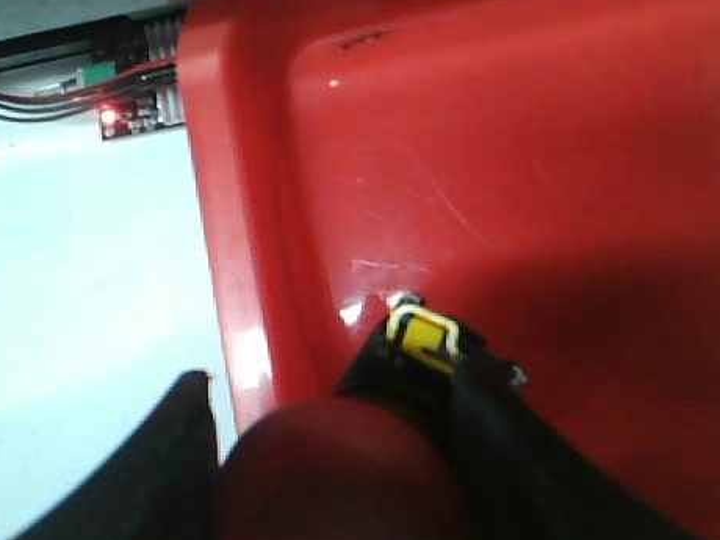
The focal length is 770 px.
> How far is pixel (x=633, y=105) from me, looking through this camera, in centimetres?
21.6
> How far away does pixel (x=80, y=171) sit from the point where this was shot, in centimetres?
23.4
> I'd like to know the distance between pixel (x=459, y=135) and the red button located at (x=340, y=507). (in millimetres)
145
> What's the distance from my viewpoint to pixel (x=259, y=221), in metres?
0.199
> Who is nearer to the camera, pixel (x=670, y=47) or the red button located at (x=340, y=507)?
red button located at (x=340, y=507)
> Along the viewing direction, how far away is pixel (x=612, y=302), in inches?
8.5
